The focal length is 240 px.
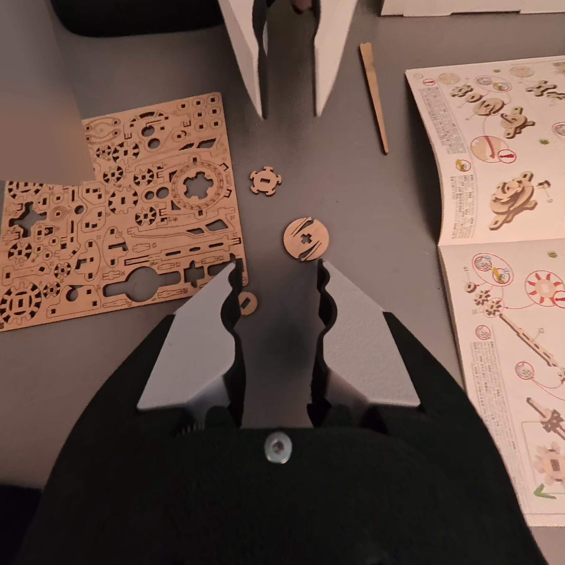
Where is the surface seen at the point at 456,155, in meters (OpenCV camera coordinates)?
(0.112, -0.082, 0.153)

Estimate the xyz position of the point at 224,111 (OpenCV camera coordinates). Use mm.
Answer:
(-47, -139, 193)

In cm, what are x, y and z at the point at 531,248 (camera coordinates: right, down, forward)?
(15.8, -2.2, 15.1)

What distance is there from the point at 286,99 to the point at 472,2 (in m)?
0.166

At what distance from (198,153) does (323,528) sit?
213 mm

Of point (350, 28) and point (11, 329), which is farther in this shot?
point (350, 28)

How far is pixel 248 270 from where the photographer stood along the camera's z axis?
0.535 feet

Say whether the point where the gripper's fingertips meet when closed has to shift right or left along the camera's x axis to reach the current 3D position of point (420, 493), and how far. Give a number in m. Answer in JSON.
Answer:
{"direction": "right", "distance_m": 0.027}

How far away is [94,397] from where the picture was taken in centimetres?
6.4

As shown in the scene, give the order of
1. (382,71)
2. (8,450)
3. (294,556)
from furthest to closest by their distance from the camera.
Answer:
(382,71) → (8,450) → (294,556)

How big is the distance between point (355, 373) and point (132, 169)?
21.2 cm

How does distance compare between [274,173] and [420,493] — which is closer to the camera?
[420,493]

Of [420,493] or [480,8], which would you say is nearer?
[420,493]

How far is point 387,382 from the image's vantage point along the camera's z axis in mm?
67

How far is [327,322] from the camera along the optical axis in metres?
0.105

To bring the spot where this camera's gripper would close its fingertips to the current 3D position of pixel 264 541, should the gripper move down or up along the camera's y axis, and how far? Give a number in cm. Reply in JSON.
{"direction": "down", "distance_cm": 5.5}

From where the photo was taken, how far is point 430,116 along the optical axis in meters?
0.167

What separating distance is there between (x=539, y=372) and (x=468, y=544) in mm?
153

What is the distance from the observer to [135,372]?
0.070m

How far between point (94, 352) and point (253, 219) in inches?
5.52

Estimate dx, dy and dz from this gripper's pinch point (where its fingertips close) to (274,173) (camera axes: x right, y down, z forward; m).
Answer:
(-0.004, -0.069, 0.025)

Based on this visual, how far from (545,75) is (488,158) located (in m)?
0.099

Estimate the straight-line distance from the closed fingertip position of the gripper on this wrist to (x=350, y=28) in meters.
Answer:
0.218

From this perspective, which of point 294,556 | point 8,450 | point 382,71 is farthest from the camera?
point 382,71

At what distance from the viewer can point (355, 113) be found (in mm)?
184

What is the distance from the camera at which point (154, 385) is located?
6.7 cm

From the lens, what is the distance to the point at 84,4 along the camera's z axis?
0.206 metres
